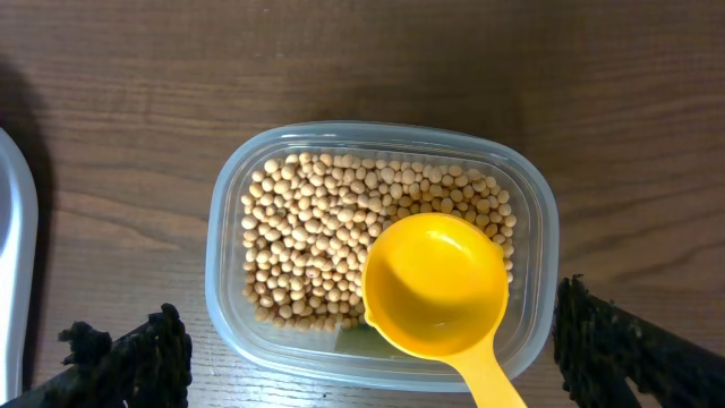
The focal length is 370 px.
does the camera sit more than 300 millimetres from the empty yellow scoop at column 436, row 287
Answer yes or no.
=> No
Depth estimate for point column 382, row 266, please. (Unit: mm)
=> About 175 millimetres
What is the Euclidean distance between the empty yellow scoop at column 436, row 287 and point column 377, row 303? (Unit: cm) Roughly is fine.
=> About 3 centimetres
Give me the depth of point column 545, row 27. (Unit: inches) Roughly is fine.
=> About 9 inches
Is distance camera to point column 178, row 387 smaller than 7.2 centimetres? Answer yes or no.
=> No
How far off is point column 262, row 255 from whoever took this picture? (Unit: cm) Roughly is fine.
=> About 19 centimetres
